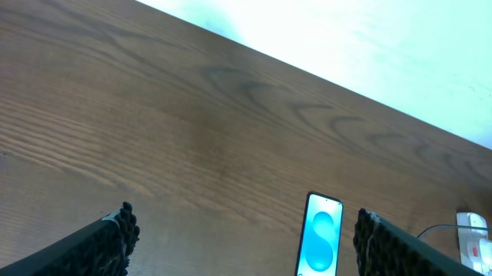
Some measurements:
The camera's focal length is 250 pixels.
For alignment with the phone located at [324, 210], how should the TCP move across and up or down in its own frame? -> 5.6 inches to the right / 10.1 inches down.
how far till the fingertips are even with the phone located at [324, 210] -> About 11.5 inches.
